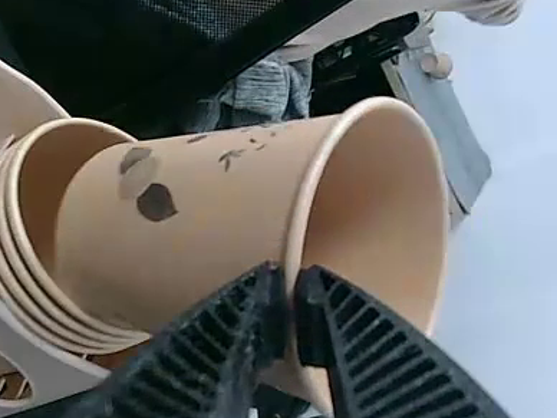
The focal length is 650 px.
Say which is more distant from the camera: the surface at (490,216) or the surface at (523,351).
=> surface at (490,216)
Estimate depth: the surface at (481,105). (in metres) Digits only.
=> 1.56
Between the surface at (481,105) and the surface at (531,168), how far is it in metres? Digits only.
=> 0.20
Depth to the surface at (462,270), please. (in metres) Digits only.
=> 1.48
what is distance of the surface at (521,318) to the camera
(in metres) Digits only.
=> 1.28
